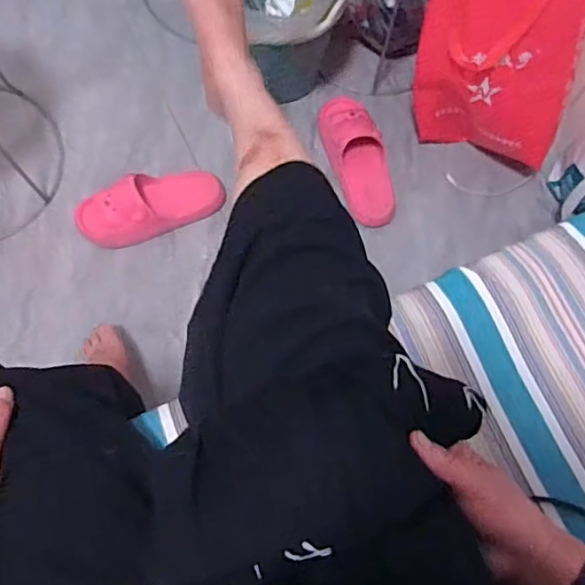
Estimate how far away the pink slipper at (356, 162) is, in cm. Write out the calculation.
Edges: (335, 98), (386, 225)
Physical size across the line of sight ≈ 26.7 cm
Apparent size = √((386 - 335)² + (225 - 98)²) = 137 px
Focal length ≈ 600 px
Distance from the camera = focal length × physical size / apparent size = 600 × 26.7 / 137 = 116.9 cm
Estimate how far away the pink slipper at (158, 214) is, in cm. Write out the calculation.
Edges: (79, 231), (217, 177)
Physical size across the line of sight ≈ 27.4 cm
Apparent size = √((217 - 79)² + (231 - 177)²) = 148 px
Distance from the camera = focal length × physical size / apparent size = 600 × 27.4 / 148 = 111.1 cm
